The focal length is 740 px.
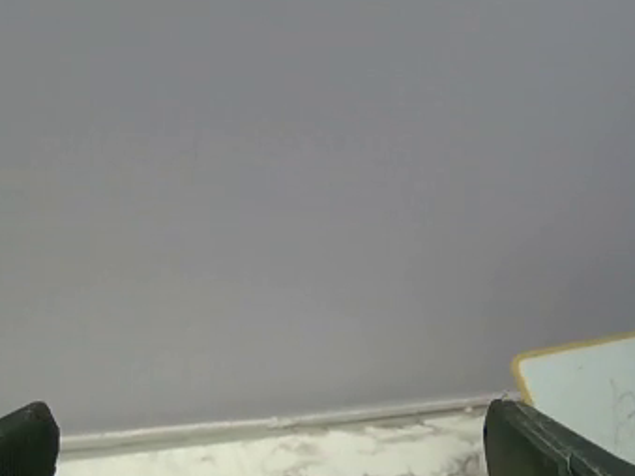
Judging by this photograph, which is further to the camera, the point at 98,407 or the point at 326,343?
the point at 326,343

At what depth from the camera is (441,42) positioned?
28.41 inches

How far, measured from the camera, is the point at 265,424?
822 millimetres

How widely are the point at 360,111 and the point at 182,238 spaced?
21.0cm

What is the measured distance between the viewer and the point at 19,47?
591mm

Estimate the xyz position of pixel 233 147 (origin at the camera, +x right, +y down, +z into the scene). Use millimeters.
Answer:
(-78, -82, 691)

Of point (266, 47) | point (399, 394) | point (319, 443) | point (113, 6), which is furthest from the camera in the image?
point (399, 394)

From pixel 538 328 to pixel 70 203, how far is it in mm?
602

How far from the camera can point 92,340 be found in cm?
72.1

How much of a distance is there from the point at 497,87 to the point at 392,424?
1.294 feet

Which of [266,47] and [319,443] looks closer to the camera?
[266,47]

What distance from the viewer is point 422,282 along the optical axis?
0.842 m

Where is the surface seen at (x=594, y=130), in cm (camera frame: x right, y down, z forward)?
(30.8, -11.8, 83.7)

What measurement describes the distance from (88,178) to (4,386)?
23.1 centimetres

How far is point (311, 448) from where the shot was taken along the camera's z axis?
31.15 inches

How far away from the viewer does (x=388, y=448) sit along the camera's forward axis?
81.3 cm

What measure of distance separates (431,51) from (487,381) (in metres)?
0.446

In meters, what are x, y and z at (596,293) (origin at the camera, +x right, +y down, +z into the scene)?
(0.363, 0.073, 0.957)

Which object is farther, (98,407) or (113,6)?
(98,407)

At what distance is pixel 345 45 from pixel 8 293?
1.253ft

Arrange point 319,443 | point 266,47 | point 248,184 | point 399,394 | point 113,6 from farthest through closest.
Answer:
point 399,394 > point 319,443 > point 248,184 > point 266,47 > point 113,6

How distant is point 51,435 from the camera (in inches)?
5.66

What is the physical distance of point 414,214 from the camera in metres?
0.798
